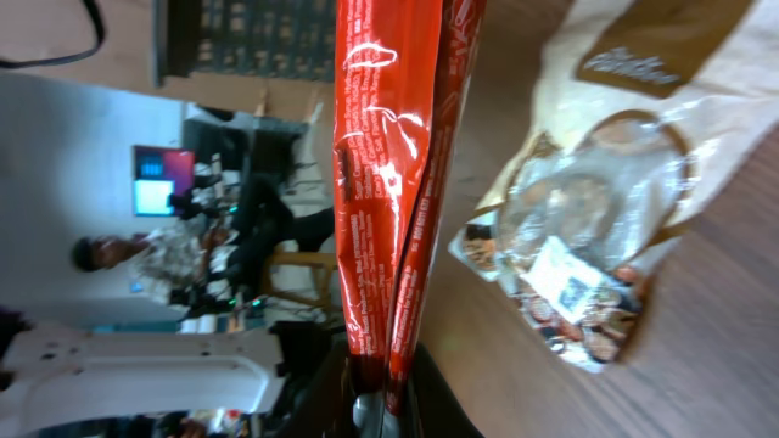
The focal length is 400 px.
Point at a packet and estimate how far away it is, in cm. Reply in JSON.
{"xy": [655, 102], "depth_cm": 21.2}
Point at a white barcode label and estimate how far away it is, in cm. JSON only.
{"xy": [564, 279], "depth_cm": 25.7}
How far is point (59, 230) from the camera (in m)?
2.954
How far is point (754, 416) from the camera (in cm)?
19.2
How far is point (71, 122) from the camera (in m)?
2.690
